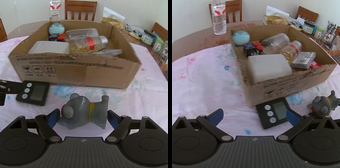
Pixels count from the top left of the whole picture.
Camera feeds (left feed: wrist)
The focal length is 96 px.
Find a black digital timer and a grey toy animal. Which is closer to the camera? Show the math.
Black digital timer: at (33, 92), depth: about 17.3 cm
Grey toy animal: at (84, 111), depth: about 11.3 cm
Compare the depths: 11.3 < 17.3
Closer to the camera: grey toy animal
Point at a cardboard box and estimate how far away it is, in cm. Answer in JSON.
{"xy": [73, 72], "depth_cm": 16.6}
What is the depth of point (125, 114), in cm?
17.1
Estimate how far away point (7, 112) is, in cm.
14.7
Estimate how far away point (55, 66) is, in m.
0.155
